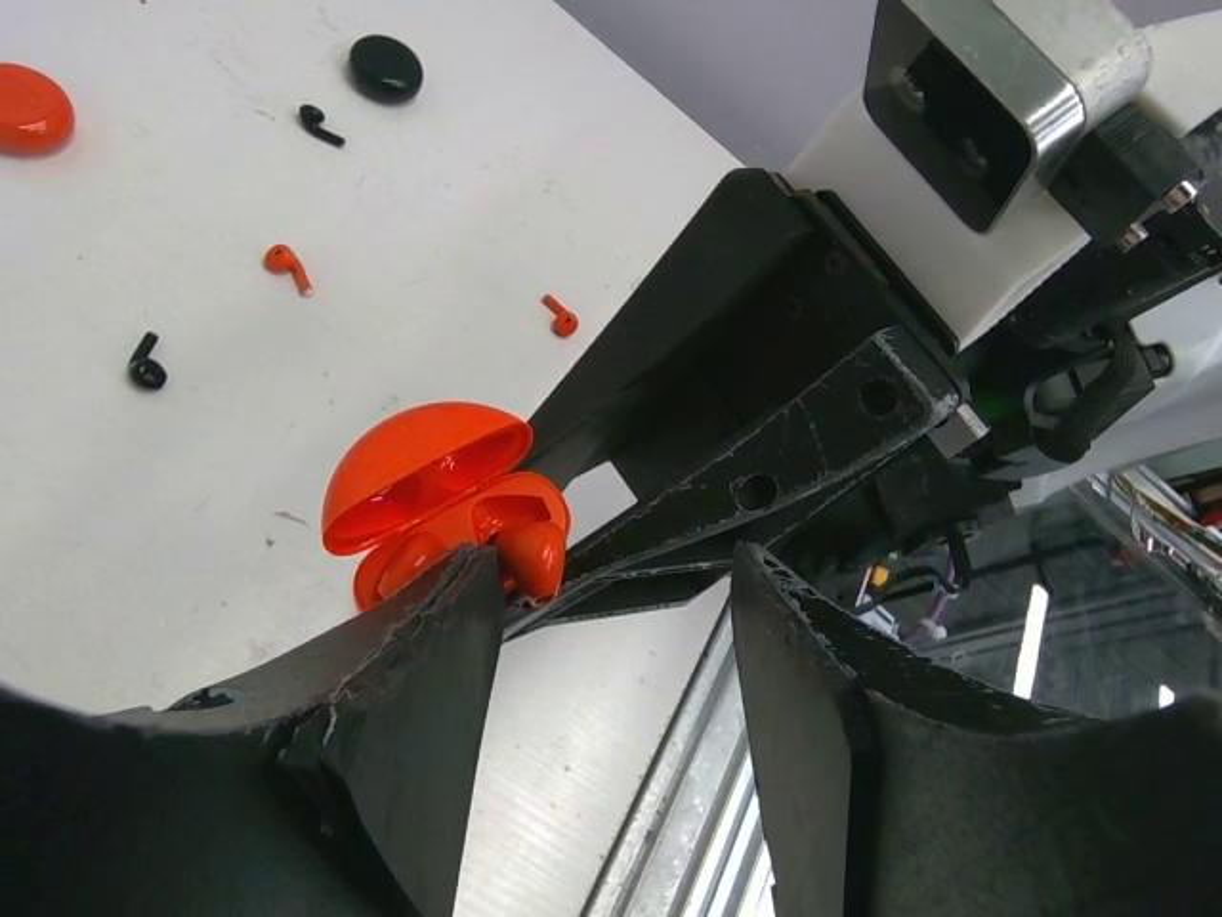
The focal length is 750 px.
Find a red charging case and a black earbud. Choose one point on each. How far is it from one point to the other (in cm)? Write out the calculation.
Red charging case: pixel (422, 488), depth ≈ 15.3 cm
Black earbud: pixel (146, 373), depth ≈ 36.9 cm
Offset in the image plane ≈ 19.9 cm
Depth offset = 36.9 - 15.3 = 21.6 cm
Straight-line distance = √(offset in the image plane² + depth offset²) = √(19.9² + 21.6²) = 29.4 cm
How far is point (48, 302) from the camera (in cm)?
36.7
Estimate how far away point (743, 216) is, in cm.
16.5
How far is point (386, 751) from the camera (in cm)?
8.0
